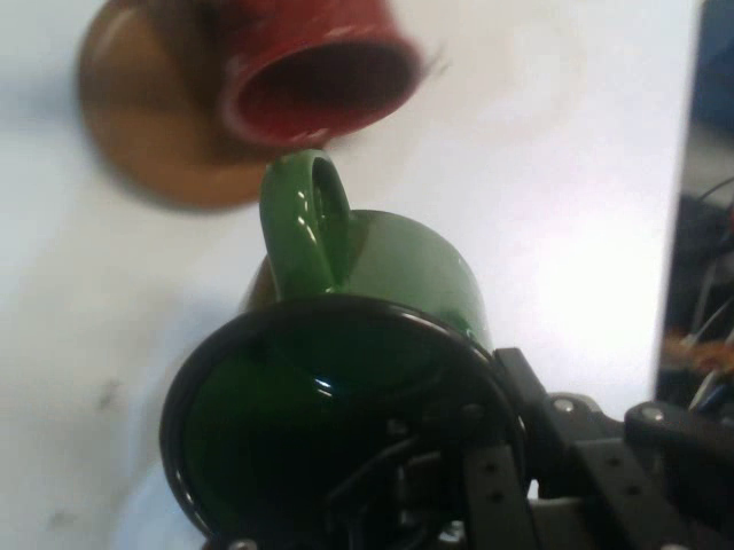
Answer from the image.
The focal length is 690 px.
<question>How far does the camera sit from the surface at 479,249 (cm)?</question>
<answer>It's 39.0 cm away.</answer>
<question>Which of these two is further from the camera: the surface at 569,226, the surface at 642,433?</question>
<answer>The surface at 569,226.</answer>
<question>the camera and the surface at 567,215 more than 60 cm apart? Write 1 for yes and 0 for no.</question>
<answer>0</answer>
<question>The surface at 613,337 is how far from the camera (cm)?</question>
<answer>Roughly 38.8 cm from the viewpoint.</answer>
